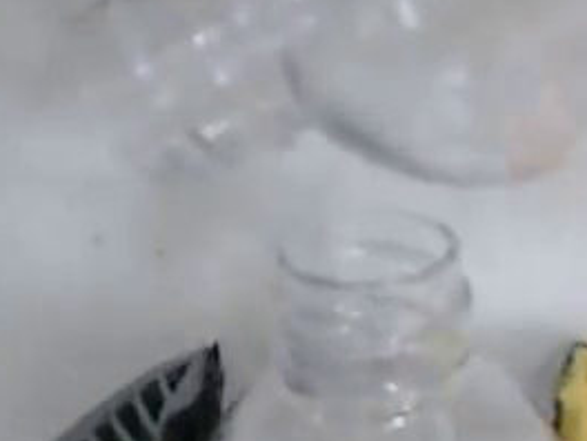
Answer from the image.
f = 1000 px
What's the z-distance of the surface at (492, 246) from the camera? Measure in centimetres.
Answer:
11.8 cm
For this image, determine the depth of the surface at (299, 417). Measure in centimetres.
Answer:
11.1 cm
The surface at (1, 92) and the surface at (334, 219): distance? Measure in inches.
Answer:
1.6 in
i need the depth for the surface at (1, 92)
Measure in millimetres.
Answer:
114 mm
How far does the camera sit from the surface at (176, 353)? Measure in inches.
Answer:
4.9 in
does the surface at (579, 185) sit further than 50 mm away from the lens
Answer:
yes
